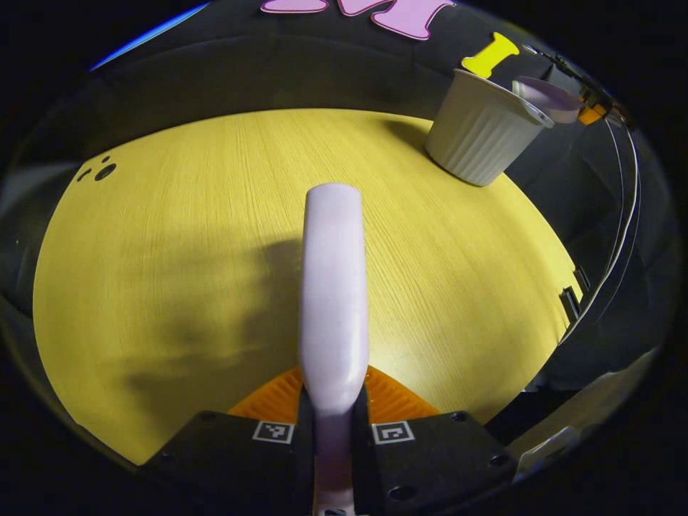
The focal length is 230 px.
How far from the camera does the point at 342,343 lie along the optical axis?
0.104m

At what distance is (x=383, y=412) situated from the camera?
83mm

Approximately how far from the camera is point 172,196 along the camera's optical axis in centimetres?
22.2

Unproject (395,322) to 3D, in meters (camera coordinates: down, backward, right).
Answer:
(0.070, -0.207, 0.050)

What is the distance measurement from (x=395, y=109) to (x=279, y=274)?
0.585 meters

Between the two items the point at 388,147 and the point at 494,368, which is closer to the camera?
the point at 494,368

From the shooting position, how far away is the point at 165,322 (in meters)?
0.155

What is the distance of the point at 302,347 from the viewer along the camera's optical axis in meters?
0.105

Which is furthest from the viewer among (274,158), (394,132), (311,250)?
(394,132)

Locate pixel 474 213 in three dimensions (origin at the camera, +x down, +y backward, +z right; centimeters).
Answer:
(-8.5, -33.2, 21.7)

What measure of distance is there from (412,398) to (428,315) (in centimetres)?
13.5

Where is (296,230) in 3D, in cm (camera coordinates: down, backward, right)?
(-3.4, -23.8, -5.0)

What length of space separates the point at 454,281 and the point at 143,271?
347mm

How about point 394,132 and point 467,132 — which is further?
point 394,132

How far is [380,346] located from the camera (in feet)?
0.629

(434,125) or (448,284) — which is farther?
(434,125)

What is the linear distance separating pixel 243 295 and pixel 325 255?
11.0 centimetres

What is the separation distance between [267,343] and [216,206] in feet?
0.599

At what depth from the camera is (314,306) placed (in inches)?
4.38

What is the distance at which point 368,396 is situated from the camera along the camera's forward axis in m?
0.097

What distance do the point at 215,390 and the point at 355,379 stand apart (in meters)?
0.132

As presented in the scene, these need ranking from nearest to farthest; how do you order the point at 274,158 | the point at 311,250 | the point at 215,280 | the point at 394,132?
the point at 311,250
the point at 215,280
the point at 274,158
the point at 394,132

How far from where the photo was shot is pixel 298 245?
22.9 centimetres
